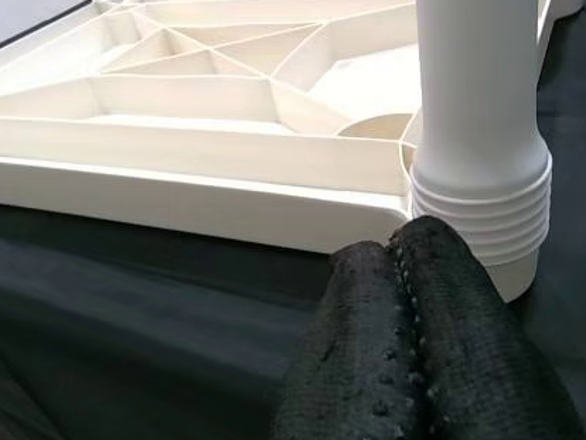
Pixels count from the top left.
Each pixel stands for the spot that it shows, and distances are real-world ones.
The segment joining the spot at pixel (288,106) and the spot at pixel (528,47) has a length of 18 cm.
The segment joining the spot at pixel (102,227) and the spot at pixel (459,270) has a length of 26 cm.
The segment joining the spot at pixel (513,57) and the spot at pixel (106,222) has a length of 22 cm.
